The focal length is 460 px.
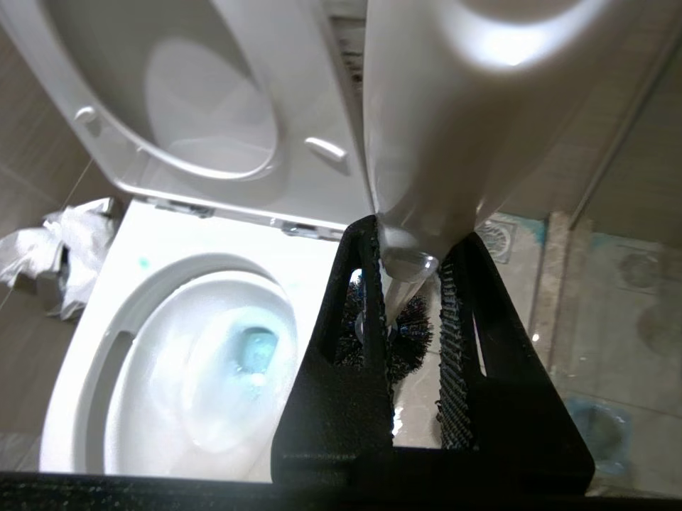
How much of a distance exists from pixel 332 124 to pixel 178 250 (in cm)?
34.6

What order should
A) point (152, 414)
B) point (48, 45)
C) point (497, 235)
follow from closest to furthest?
point (48, 45) < point (152, 414) < point (497, 235)

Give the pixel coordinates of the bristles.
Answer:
[408, 338]

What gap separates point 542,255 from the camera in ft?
3.198

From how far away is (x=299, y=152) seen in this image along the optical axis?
498 mm

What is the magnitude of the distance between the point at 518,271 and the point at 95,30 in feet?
2.840

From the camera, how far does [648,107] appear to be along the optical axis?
0.642 meters

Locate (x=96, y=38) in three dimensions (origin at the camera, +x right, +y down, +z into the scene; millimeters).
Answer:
(-251, -224, 482)

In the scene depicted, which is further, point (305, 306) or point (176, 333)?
point (176, 333)

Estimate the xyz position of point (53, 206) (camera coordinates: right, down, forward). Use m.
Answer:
(-0.568, -0.098, 0.932)

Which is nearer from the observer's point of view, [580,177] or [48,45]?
[48,45]

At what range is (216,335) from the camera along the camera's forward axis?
2.575 feet

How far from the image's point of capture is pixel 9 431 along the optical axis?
95.1cm

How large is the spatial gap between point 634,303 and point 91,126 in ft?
3.309

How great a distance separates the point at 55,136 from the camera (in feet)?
2.957

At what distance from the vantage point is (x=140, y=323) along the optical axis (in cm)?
70.9

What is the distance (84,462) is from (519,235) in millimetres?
908

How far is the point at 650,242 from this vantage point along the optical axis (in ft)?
3.112
